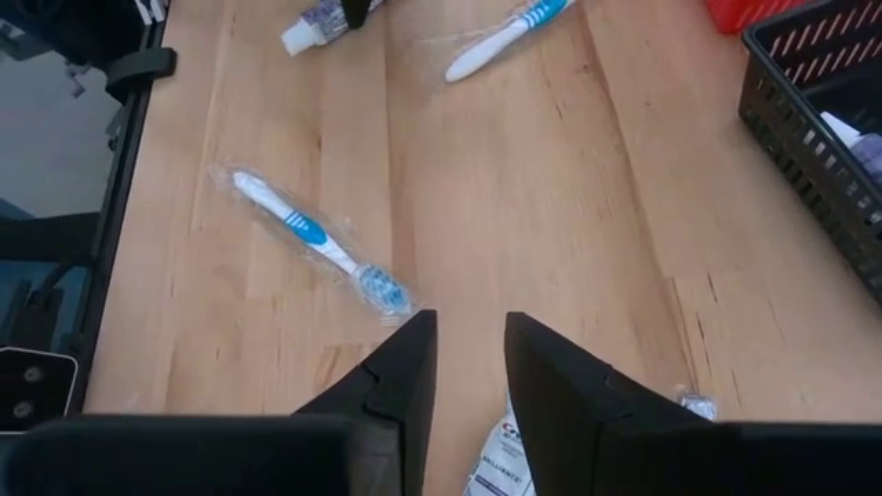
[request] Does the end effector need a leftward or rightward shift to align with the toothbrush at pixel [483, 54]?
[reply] The answer is right.
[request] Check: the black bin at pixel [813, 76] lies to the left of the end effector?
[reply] No
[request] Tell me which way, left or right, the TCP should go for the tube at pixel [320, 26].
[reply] Left, judging by the image.
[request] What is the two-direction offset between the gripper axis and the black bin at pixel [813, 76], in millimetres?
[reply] It's 185 millimetres right and 60 millimetres up in the gripper's frame.
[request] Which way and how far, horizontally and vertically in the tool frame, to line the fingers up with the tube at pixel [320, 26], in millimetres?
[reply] The alignment correction needed for the tube at pixel [320, 26] in the gripper frame is 96 millimetres left and 94 millimetres up.
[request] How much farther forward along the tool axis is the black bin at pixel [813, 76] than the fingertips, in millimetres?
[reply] Close to 153 millimetres.
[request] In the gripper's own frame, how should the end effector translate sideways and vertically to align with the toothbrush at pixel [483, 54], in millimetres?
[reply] Move 18 millimetres right and 73 millimetres up.
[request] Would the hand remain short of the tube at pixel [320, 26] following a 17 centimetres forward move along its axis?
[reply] Yes
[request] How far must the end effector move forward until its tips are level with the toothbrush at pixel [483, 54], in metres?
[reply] 0.217 metres in the pointing direction.
